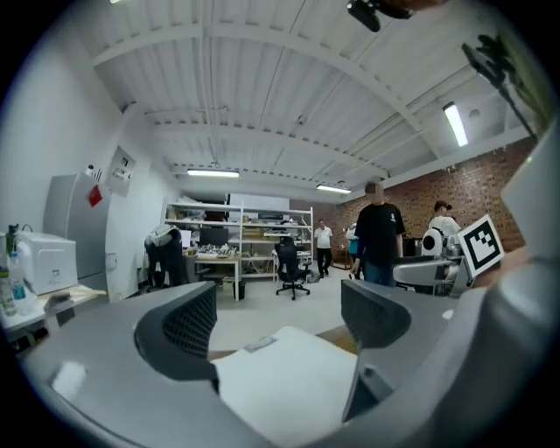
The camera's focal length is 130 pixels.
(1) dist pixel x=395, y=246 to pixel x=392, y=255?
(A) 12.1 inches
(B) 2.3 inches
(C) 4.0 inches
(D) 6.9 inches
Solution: C
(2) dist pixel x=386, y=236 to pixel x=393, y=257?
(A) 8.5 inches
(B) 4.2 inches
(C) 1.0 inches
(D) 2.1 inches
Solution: A
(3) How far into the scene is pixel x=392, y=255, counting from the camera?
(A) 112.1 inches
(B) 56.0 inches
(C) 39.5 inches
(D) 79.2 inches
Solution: C
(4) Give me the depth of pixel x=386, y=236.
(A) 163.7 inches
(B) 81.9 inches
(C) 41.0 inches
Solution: C
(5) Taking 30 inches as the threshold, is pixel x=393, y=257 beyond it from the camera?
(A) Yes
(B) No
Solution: A
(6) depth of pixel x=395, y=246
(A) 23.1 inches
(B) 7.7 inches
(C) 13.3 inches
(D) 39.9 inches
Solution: D
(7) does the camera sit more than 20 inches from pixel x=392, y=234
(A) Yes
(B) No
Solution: A
